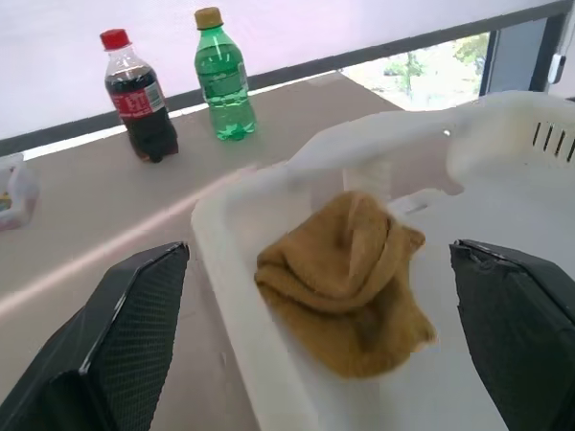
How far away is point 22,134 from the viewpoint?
2.165 ft

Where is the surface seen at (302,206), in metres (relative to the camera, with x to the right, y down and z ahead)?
(0.010, -0.006, 0.267)

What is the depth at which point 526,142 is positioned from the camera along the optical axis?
31.4 cm

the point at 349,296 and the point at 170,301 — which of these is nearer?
the point at 170,301

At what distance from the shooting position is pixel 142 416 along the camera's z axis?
70 millimetres

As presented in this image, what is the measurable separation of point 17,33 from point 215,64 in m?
0.380

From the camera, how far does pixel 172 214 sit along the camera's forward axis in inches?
16.01

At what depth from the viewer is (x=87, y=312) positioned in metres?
0.065

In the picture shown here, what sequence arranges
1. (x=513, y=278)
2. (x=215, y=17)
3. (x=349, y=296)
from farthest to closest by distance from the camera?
(x=215, y=17) → (x=349, y=296) → (x=513, y=278)

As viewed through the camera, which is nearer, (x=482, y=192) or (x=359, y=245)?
(x=359, y=245)

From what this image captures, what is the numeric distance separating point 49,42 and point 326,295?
660mm

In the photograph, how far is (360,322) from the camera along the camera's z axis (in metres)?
0.214

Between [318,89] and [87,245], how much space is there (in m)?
0.430

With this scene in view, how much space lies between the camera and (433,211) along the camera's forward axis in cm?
29.4

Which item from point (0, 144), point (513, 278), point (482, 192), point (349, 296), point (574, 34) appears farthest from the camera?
point (574, 34)

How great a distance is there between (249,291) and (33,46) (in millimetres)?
664

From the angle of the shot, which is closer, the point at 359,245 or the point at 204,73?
the point at 359,245

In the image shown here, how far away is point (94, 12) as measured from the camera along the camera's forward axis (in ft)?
1.995

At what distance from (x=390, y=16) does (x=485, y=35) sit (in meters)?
0.393

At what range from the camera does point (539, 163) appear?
309 millimetres

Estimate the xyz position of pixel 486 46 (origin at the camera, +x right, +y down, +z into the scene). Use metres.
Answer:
(0.555, -0.473, 1.054)

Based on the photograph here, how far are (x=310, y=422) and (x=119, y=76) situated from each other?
1.428 ft

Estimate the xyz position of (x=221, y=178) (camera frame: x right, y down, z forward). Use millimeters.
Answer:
(-79, -44, 453)
